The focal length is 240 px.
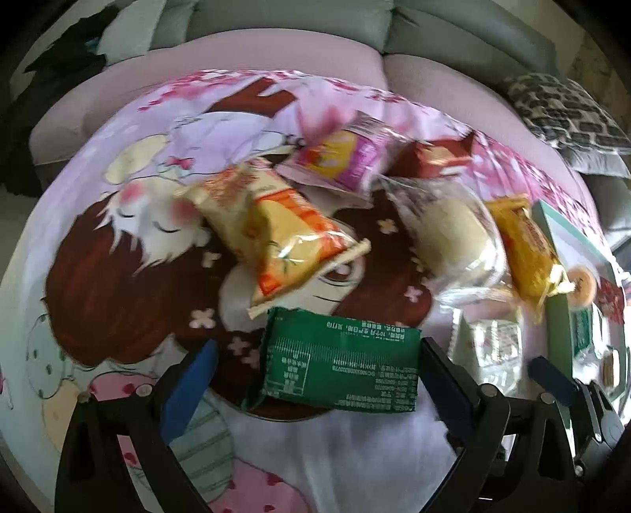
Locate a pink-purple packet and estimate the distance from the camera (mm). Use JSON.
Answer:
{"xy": [343, 158], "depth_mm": 138}

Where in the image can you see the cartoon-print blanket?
[99,245]

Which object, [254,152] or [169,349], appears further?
[254,152]

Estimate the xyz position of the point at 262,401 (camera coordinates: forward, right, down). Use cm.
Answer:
(10.3, -2.5, 6.2)

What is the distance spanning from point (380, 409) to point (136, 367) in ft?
0.410

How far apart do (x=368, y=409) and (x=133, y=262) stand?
154mm

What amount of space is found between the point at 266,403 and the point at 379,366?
0.187 feet

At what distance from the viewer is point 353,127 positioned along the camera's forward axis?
149mm

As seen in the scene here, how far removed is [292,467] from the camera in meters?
0.090

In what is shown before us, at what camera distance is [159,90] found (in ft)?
0.712

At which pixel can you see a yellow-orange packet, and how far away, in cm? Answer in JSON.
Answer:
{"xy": [276, 229], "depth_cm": 10.2}

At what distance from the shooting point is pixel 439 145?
0.147 metres

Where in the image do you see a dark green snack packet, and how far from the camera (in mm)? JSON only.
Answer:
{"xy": [339, 359], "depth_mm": 97}

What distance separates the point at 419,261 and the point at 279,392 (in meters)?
0.115

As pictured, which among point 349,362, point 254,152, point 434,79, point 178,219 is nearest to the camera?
point 349,362

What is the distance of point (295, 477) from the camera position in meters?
0.088

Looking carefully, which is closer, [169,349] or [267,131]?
[169,349]

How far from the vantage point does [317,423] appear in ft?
0.335

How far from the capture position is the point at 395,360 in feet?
0.324

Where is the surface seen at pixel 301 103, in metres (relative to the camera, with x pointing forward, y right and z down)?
(0.201, -0.014, -0.170)

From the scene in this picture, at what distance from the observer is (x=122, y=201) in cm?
13.4
